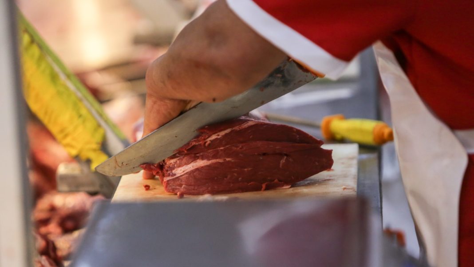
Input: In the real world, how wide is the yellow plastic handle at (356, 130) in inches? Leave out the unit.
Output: 1.3
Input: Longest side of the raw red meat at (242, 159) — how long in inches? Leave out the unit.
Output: 8.8
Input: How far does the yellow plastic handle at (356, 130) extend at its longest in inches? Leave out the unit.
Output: 4.3
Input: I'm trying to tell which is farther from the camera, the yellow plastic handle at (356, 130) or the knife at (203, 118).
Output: yellow plastic handle
